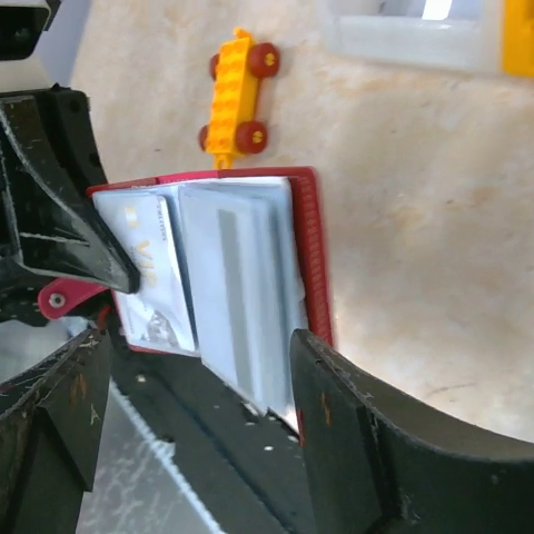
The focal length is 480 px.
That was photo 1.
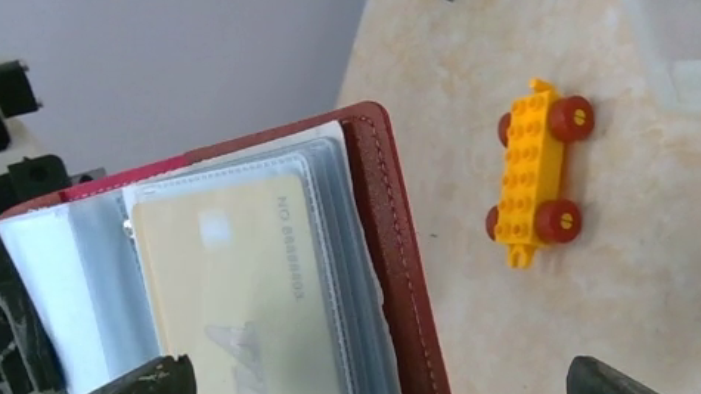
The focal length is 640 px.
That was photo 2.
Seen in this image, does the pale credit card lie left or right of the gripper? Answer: Left.
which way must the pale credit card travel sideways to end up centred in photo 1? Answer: Right.
